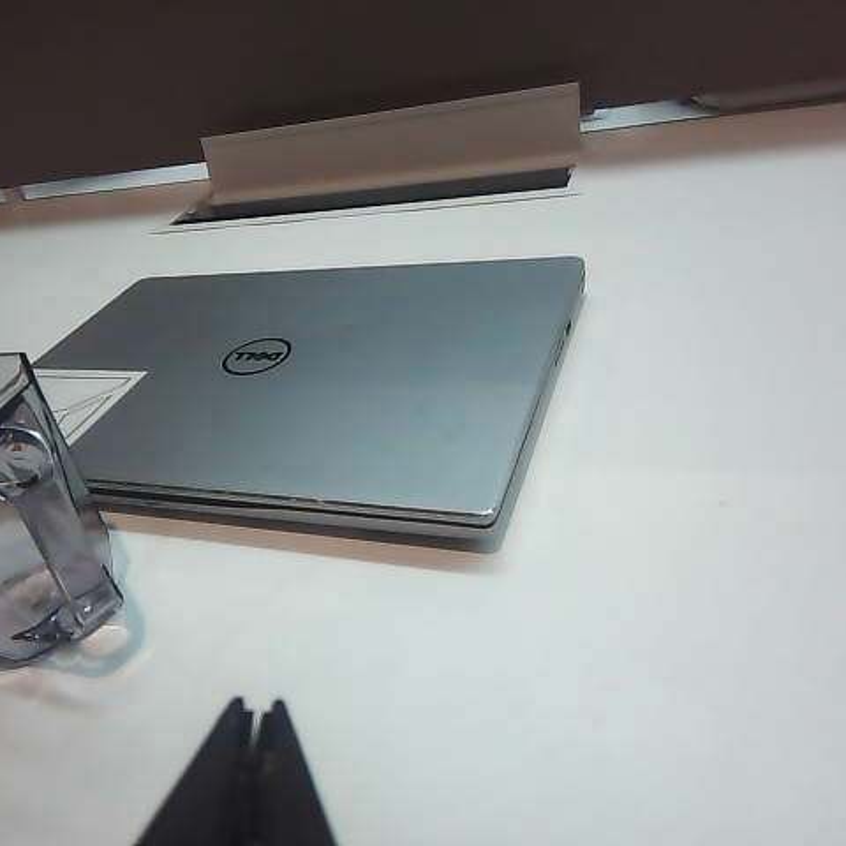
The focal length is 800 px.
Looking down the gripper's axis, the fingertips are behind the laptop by 26.9 cm.
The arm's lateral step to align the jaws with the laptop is 1.7 cm to the right.
